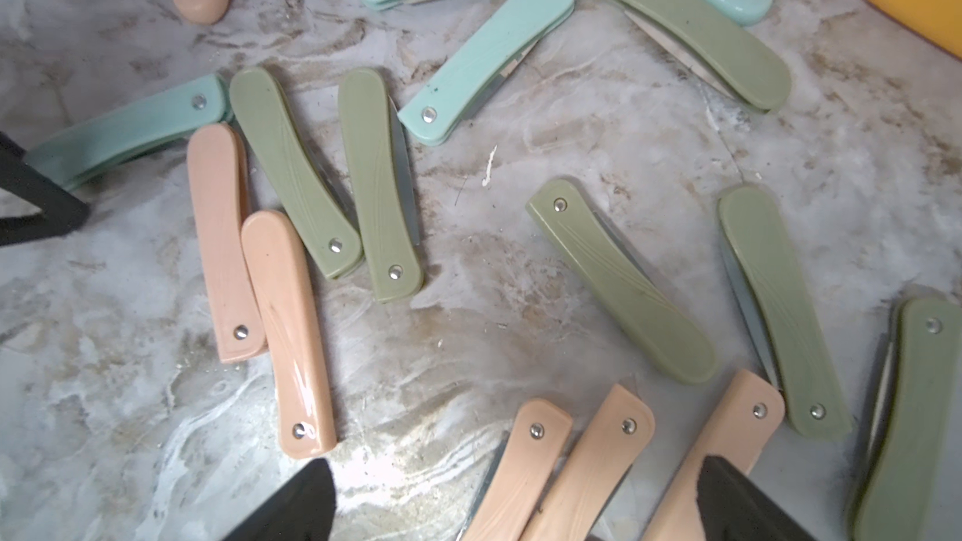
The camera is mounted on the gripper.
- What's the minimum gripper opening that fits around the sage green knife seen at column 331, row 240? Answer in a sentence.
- I'd estimate 0.8 in.
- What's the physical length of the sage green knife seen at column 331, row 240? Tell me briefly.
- 3.9 in.
